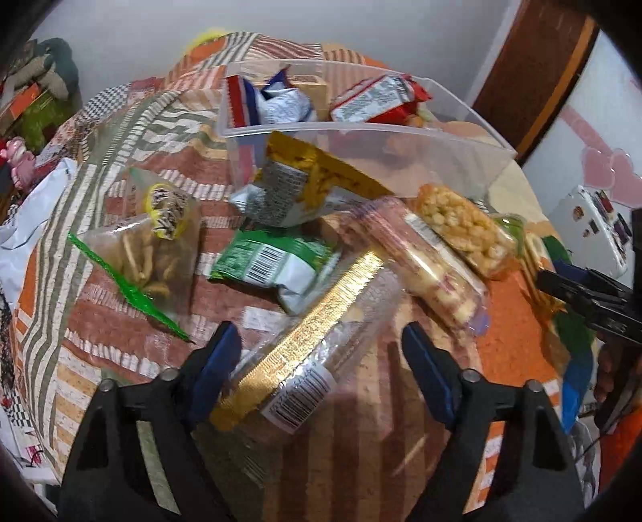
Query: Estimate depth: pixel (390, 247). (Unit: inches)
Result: approx. 5.8 in
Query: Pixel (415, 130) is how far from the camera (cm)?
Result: approx. 13.8 cm
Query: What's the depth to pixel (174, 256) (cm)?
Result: approx. 11.0 cm
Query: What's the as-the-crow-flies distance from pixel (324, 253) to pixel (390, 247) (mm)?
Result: approx. 41 mm
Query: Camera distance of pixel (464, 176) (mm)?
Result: approx. 193 mm
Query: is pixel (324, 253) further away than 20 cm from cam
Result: no
